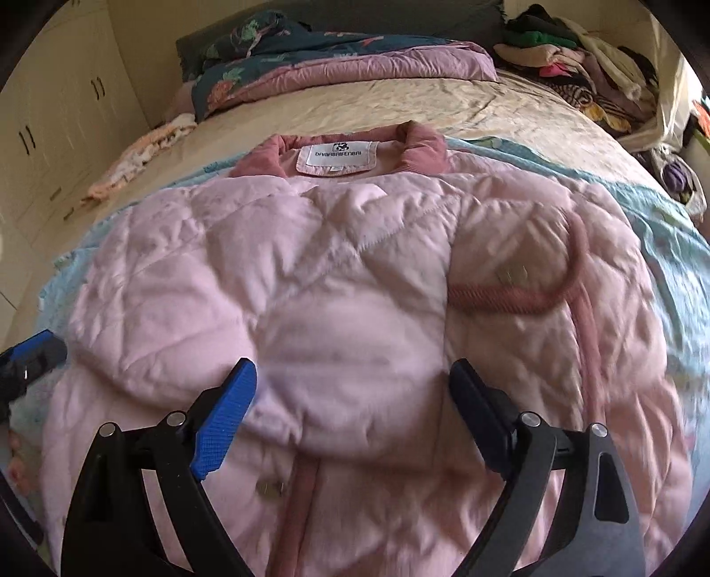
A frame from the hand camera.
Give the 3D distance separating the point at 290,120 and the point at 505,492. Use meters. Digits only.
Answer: 0.657
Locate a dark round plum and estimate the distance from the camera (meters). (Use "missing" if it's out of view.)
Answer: missing
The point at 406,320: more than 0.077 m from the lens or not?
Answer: yes
